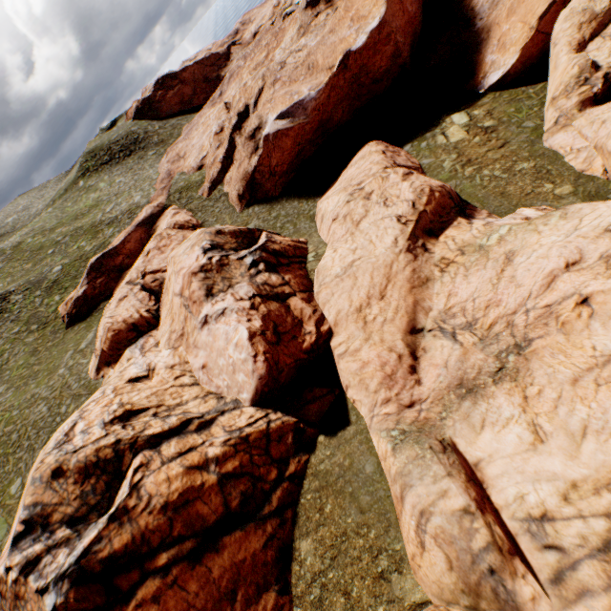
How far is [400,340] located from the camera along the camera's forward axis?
1658cm

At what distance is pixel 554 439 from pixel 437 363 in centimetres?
532

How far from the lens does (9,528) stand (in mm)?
19547

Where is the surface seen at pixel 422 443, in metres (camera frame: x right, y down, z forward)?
(5.00, 5.90, 13.07)

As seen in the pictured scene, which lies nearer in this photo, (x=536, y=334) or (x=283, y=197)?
(x=536, y=334)

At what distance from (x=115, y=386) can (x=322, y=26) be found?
155 ft

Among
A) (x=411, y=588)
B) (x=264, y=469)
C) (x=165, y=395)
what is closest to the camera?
(x=411, y=588)

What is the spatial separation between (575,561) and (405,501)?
5.25 metres

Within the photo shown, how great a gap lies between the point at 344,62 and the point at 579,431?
34.5m

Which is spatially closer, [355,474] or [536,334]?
[536,334]

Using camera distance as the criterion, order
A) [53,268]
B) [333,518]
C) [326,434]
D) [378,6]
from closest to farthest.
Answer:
[333,518]
[326,434]
[378,6]
[53,268]

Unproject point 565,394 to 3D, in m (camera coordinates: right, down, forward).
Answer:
(9.89, 3.39, 11.62)

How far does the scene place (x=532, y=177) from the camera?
21641mm

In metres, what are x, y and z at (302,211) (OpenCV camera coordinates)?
(-0.33, -9.18, 29.83)

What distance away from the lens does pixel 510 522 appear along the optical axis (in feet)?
36.2

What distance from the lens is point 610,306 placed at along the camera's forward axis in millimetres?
11008

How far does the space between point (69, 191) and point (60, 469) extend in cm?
6272

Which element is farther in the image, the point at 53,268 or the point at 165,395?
the point at 53,268

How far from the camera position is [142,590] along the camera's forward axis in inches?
457

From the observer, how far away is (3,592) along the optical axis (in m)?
12.2

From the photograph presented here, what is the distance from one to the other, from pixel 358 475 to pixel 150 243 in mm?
28761

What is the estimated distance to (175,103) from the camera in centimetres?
6238

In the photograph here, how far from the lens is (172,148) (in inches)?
1928
